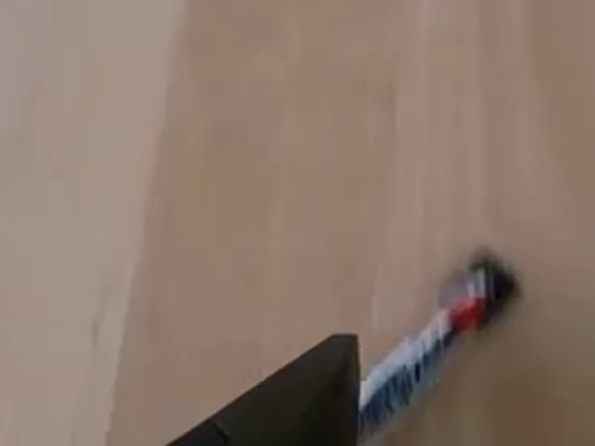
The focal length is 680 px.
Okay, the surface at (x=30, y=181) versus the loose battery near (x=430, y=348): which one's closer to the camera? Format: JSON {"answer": "loose battery near (x=430, y=348)"}
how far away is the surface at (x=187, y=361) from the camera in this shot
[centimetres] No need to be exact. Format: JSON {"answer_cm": 14}
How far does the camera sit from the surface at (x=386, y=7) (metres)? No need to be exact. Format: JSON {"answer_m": 0.15}
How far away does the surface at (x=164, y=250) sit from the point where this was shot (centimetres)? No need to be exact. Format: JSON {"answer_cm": 15}
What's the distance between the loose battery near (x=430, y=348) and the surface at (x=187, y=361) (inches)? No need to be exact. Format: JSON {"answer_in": 2}
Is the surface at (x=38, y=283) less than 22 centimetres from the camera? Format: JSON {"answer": true}
